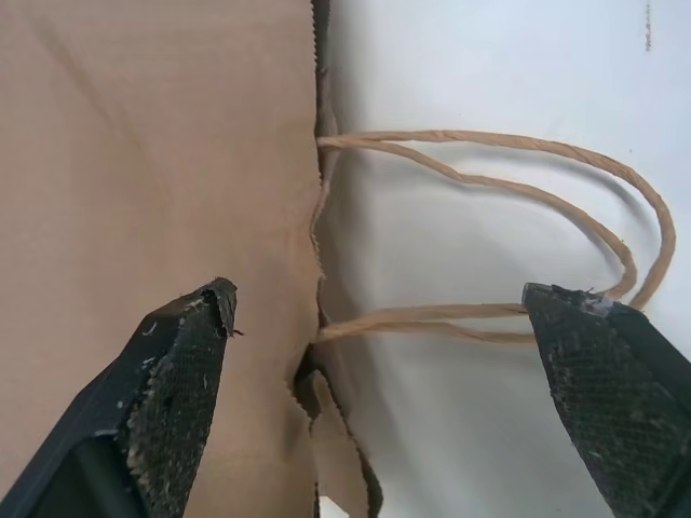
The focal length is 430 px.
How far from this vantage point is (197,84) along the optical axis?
0.14 m

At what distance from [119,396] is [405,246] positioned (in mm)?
112

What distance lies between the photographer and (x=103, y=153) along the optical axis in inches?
5.97

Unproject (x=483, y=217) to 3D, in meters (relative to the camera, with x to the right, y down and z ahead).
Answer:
(0.046, -0.015, 0.142)

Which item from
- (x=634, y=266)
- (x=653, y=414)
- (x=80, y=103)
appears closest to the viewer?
(x=653, y=414)

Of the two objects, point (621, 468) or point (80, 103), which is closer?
point (621, 468)

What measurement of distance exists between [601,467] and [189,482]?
73mm

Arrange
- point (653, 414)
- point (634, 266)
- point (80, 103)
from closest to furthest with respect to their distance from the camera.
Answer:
point (653, 414)
point (634, 266)
point (80, 103)

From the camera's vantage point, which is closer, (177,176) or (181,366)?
(181,366)

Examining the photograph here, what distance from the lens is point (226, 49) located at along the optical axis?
0.14 metres

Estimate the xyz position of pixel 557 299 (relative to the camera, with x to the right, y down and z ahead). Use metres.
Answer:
(0.044, 0.008, 0.087)

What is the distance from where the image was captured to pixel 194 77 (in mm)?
141

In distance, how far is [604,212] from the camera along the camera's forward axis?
12.5 centimetres

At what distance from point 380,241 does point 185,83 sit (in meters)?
0.09

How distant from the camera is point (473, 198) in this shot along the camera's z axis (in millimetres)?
144

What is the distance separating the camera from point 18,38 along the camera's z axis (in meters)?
0.16

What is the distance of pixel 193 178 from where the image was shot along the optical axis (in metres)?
0.14

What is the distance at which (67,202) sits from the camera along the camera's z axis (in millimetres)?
156

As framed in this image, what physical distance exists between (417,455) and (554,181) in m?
0.10

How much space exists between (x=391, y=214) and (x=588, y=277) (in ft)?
0.23

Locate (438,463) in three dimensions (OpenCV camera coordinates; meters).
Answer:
(0.032, 0.069, 0.144)

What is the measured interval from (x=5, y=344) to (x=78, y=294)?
36 millimetres

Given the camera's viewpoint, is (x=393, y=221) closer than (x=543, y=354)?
No
